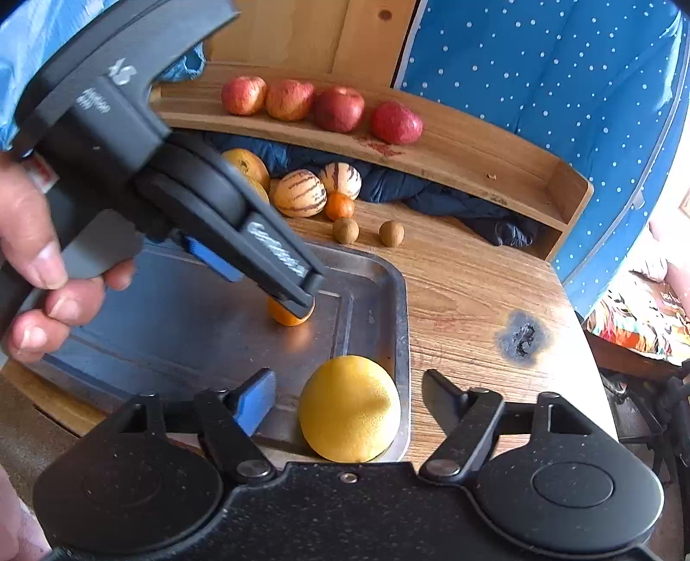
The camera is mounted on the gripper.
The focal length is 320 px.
**Question:** distance from camera to pixel x=420, y=67? Report lengths in centimetres. A rough figure will do. Don't use digits.
**Answer:** Thirty-six centimetres

**Question:** Find the depth of the shelf at x=475, y=151. Report lengths in centimetres. A rough figure will do. Don't use digits.
**Answer:** Forty-two centimetres

**Question:** Report the depth value at the yellow citrus at x=348, y=408. Report lengths in centimetres. A rough figure will do. Don't use digits.
**Answer:** Fifteen centimetres

**Question:** How far away does pixel x=345, y=108 sit from the point where this was shot? Report lengths in centimetres. A rough figure will do. Don't use digits.
**Answer:** Thirty-five centimetres

**Question:** Estimate how far from the lens pixel x=337, y=193 is. Report lengths in centimetres. A rough figure will do. Don't use digits.
**Answer:** Thirty-four centimetres

